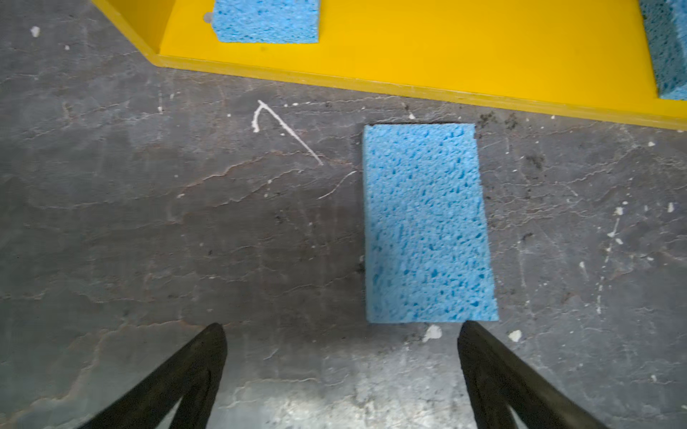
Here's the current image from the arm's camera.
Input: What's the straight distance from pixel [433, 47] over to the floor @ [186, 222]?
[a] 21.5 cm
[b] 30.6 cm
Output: a
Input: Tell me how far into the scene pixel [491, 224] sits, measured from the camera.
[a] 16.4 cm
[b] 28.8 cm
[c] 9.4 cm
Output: a
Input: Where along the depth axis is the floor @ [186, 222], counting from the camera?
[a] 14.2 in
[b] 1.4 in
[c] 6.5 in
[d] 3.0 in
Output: c
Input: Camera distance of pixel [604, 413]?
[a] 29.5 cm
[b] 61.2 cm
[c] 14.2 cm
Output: c
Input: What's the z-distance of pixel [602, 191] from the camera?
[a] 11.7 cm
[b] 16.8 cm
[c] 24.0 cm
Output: b
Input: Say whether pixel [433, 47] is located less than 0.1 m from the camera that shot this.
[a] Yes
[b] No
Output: b
